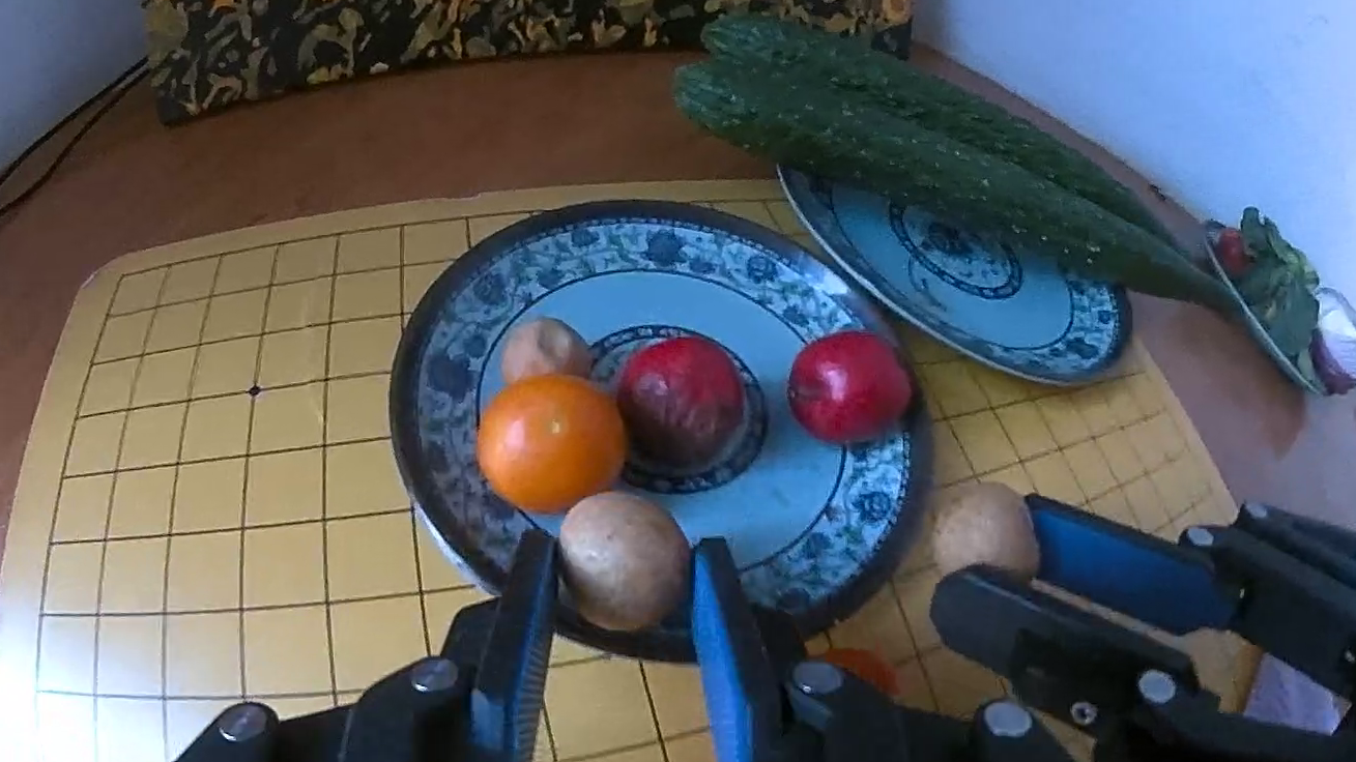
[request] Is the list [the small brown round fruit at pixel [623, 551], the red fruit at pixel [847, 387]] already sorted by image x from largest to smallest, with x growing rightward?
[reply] no
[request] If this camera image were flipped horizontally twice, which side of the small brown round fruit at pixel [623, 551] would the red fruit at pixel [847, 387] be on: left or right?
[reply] right
